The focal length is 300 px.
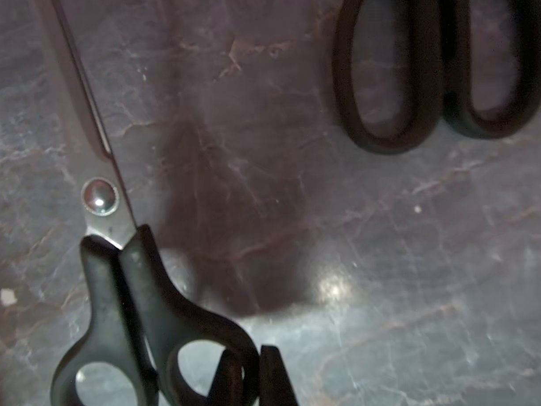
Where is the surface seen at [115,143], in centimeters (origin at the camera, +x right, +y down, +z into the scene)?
(-5.9, -2.1, 10.9)

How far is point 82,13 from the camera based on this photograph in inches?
3.97

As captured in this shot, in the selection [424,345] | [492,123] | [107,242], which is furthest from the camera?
[424,345]

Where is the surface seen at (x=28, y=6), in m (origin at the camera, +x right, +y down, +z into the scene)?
(-0.087, -0.066, 0.100)

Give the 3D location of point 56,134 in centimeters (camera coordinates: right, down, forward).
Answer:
(-8.2, -2.4, 10.8)

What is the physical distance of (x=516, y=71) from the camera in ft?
0.361

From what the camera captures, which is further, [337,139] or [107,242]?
[337,139]

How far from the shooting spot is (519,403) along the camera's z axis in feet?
0.443

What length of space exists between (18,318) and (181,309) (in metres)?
0.086

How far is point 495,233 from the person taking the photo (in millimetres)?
121

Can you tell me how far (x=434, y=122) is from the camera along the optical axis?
10.7 centimetres

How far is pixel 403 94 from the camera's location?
109 millimetres

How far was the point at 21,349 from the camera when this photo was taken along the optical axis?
0.402 ft

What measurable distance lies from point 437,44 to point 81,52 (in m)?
0.124

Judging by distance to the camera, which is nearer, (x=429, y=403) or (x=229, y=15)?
(x=229, y=15)

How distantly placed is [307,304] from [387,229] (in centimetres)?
4.2

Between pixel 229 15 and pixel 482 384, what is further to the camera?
pixel 482 384

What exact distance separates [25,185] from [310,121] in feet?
0.371

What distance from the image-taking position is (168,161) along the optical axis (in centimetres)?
11.1

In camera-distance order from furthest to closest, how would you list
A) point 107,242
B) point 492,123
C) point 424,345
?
point 424,345
point 492,123
point 107,242

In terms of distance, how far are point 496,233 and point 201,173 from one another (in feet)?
0.378

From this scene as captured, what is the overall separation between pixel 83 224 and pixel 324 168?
9.7 cm

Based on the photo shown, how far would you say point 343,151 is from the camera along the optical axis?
113 mm
